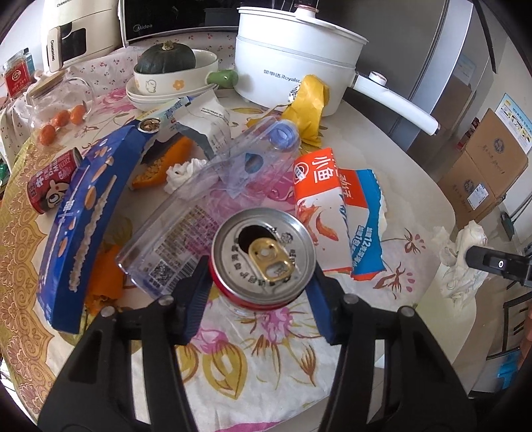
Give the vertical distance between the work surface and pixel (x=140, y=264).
2.2 inches
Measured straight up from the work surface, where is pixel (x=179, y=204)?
2.2 inches
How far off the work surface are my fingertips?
1.6 inches
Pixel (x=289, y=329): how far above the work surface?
0.0 inches
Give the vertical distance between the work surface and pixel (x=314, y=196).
1.6 inches
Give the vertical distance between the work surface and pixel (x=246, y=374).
0.0 inches
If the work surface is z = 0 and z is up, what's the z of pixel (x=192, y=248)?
2.2 inches
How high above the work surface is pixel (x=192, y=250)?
2.2 inches
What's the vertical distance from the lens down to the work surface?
6.6 inches
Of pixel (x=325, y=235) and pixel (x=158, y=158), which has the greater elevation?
Pixel (x=325, y=235)
